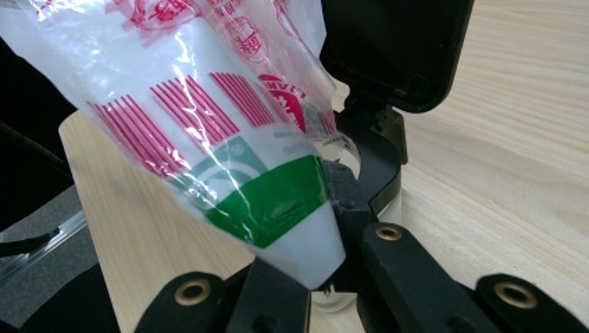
From the camera's point of view, which is nearer: the black lid at pixel column 396, row 47 or the wooden table at pixel column 514, row 193? the black lid
Based on this photo, what's the distance between the black lid at pixel column 396, row 47 and the wooden table at pixel column 514, row 193? around 0.13 meters
If I'm looking through this camera, how far away is the point at column 352, row 50? around 0.14 meters
How far apart are the point at column 347, row 136 and the point at column 352, row 50 in real space, point to point? around 0.04 meters
Depth to the point at column 377, row 72, please. around 0.13 meters
At what distance from the camera does the point at column 513, row 206 appear? around 0.18 meters
